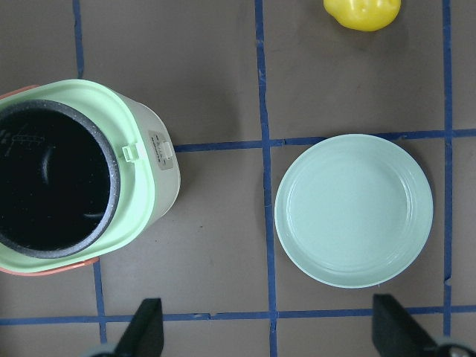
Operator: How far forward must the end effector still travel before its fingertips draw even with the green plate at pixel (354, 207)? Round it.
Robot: about 30 cm
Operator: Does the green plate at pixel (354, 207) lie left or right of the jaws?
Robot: right
